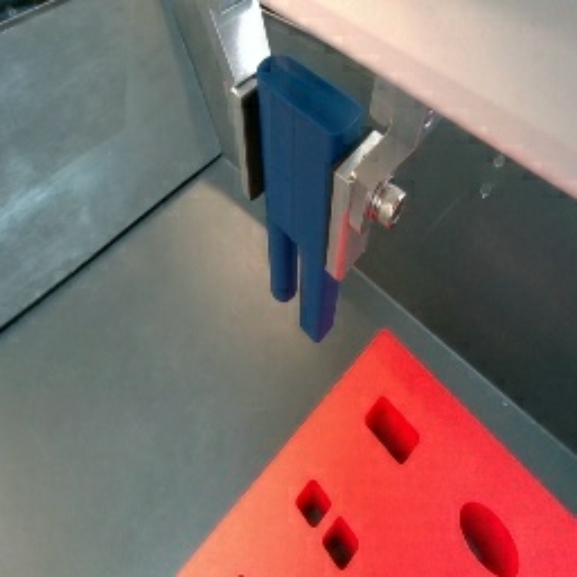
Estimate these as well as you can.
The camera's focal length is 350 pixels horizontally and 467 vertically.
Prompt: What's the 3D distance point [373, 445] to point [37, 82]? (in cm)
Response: 46.1

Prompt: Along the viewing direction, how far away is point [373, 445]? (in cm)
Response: 25.2

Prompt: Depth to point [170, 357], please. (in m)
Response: 0.351

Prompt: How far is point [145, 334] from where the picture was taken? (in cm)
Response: 36.6

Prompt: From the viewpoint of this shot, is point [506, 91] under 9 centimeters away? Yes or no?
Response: Yes.

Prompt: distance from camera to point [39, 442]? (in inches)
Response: 12.4

